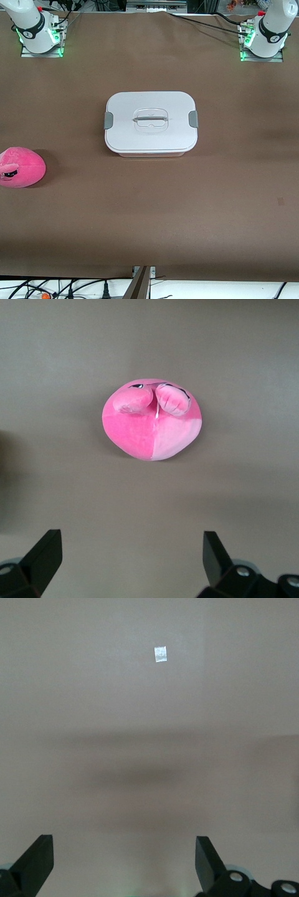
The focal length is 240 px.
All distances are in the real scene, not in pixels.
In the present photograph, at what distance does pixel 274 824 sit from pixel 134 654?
52.0cm

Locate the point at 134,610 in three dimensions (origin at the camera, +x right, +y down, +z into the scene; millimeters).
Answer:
(-29, -263, 463)

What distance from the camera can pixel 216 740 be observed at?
0.541m

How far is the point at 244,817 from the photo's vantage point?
59.7 cm

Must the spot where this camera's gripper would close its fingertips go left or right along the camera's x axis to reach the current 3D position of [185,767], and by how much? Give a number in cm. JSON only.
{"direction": "right", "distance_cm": 10.0}

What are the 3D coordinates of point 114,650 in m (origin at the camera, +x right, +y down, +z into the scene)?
(-0.070, -0.194, 0.482)

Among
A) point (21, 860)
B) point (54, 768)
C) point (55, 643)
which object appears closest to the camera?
point (21, 860)

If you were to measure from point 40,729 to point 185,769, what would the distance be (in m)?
0.338

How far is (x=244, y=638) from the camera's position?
482mm

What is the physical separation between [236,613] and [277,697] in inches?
7.46

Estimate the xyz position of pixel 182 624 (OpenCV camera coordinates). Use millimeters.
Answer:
(63, -240, 471)

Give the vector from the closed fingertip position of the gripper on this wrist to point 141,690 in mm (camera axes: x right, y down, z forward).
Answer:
(0, -183, 343)

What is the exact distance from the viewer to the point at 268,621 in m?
0.475

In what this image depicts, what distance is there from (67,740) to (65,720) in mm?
45

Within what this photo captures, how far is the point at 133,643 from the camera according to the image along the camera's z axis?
47.9 cm

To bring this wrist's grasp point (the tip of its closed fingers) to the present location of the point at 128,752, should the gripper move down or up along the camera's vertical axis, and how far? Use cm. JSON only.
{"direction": "up", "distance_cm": 5.3}

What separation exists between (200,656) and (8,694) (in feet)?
1.339

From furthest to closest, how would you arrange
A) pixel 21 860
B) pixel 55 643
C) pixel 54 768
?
1. pixel 54 768
2. pixel 55 643
3. pixel 21 860

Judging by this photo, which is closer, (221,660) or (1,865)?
(221,660)

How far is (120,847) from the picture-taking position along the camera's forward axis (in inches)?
24.24

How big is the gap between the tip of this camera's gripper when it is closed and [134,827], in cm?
45.8

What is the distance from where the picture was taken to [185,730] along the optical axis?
20.98 inches

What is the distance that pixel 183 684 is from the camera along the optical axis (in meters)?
0.503

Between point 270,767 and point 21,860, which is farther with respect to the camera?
point 270,767

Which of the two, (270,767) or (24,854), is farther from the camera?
(270,767)

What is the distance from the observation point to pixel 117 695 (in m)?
0.508

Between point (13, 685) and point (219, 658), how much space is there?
0.430 m
